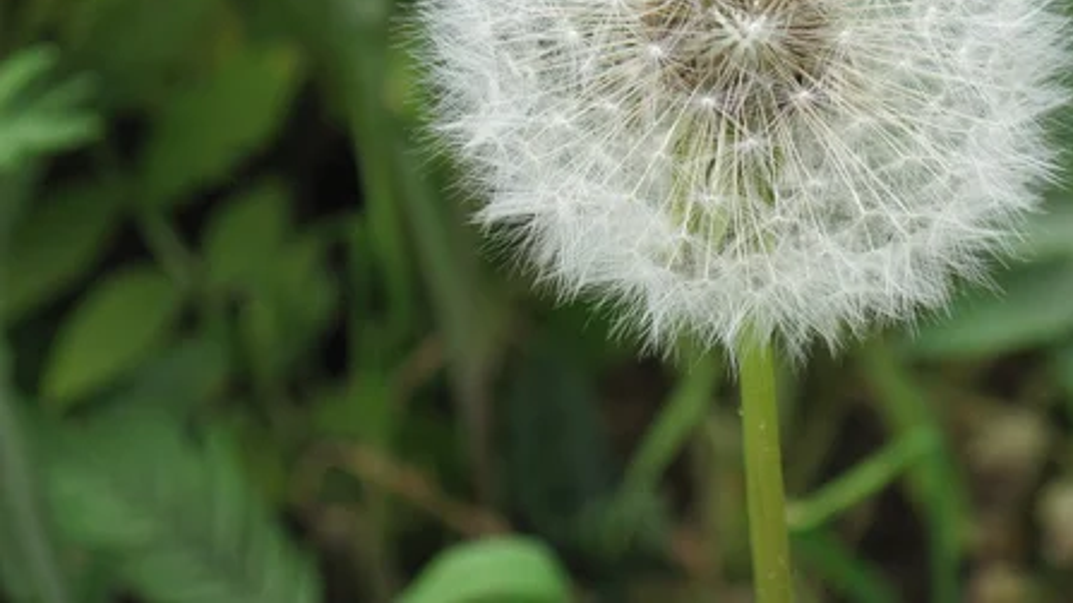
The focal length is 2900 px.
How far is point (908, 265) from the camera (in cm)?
19.7
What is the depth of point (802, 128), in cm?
19.7
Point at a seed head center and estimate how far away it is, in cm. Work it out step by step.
Location: (740, 42)
Endpoints: (642, 15), (826, 63)
Span in the image = sqrt((826 - 642)^2 + (63 - 15)^2) = 190 px
Physical span ≈ 1.3 cm
Distance from the camera = focal length * physical span / span in the image = 2900 * 1.3 / 190 = 19.8 cm
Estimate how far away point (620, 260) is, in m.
0.196
